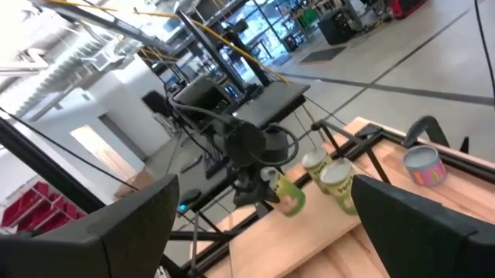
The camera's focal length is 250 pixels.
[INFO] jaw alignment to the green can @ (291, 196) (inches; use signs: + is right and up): +3, -9
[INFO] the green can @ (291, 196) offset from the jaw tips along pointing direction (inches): 14
